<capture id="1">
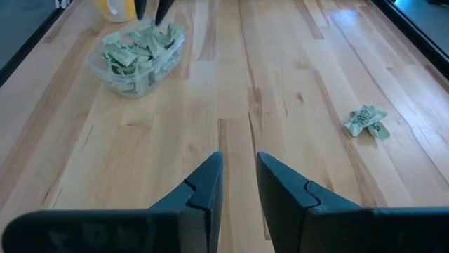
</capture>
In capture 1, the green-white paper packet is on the right.
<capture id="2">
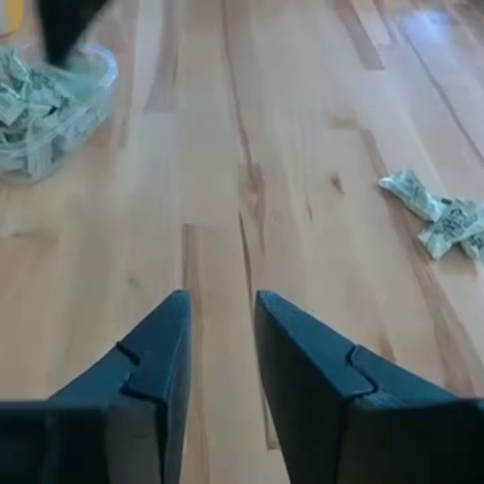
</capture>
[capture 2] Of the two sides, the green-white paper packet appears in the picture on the right.
